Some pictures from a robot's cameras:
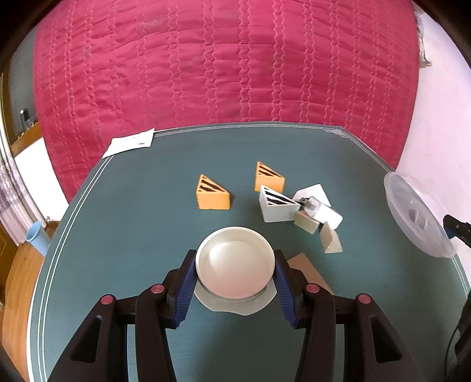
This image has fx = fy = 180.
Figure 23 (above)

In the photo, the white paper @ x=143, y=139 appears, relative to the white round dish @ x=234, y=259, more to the left.
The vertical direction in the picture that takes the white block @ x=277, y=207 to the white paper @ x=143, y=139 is up.
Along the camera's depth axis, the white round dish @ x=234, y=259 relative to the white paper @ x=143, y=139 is closer.
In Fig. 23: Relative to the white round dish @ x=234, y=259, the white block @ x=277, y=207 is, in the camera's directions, 4.9 cm right, 3.1 cm up and 10.5 cm forward.
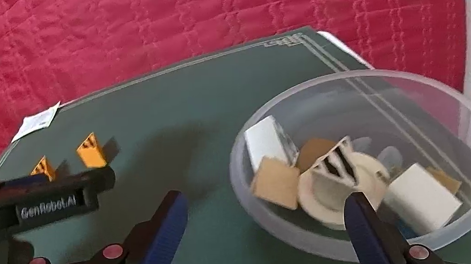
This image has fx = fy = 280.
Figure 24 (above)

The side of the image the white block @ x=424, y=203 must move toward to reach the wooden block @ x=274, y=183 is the left.
